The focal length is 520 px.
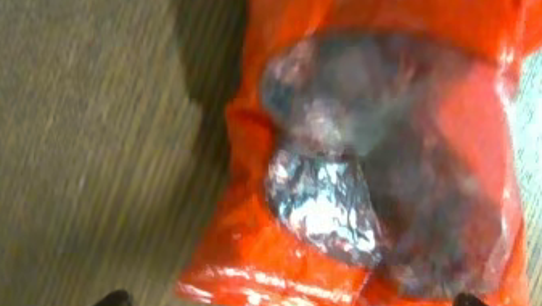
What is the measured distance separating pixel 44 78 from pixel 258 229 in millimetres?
86

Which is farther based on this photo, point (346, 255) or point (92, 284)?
point (92, 284)

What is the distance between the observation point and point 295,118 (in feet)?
0.492

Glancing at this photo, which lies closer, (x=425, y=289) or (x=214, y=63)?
(x=425, y=289)

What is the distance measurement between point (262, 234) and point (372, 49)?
61mm

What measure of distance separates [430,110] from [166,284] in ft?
0.340

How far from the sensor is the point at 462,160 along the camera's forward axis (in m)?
0.143

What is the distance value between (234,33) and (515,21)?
86mm

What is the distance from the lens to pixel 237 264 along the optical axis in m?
0.153

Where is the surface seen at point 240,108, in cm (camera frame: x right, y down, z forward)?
(-0.9, -1.3, 15.7)

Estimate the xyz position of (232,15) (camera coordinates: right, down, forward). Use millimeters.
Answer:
(-13, -46, 171)

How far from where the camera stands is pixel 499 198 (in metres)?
0.144

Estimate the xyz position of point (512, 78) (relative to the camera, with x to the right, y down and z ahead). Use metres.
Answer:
(0.069, -0.021, 0.145)

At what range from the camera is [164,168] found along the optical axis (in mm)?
176

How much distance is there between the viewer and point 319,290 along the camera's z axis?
0.154m

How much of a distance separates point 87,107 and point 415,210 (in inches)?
4.28

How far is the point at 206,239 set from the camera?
16.0cm

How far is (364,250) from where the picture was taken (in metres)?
0.152

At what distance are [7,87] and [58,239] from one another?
0.172 ft

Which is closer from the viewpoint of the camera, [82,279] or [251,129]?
[251,129]

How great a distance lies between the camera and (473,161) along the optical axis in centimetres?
14.3
